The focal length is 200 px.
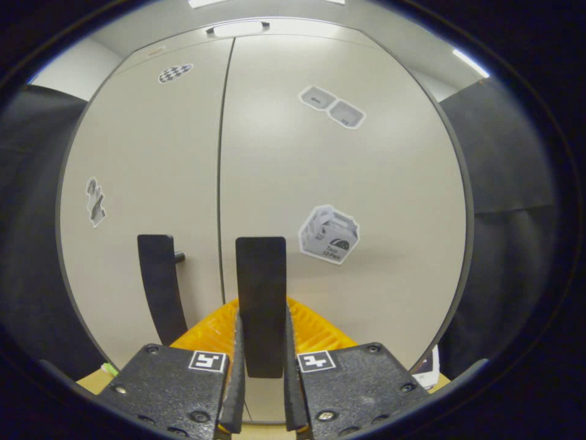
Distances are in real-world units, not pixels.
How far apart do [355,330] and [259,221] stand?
0.143 meters

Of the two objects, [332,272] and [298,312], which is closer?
[298,312]

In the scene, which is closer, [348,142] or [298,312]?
[298,312]

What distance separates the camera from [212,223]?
141 mm

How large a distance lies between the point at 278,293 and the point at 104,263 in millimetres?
186

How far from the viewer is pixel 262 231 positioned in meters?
0.143

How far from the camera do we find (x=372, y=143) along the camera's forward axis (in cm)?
15.0

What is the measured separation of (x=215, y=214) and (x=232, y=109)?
0.108m

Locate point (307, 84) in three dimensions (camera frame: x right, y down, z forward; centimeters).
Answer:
(2.1, -15.0, 14.9)

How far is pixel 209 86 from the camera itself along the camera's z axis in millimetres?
143

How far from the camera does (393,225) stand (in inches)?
5.91

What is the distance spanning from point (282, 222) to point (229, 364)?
111mm

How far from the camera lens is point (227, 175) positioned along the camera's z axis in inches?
5.59

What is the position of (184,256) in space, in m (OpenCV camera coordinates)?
(-0.086, 0.033, 0.136)

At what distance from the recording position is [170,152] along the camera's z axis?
138 millimetres

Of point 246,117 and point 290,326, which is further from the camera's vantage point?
point 246,117

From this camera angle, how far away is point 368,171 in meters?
0.149

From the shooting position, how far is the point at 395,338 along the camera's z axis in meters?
0.152

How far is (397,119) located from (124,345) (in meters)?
0.439

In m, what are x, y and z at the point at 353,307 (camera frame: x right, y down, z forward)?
(0.055, 0.083, 0.148)

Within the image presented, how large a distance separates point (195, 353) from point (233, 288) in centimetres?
8.6
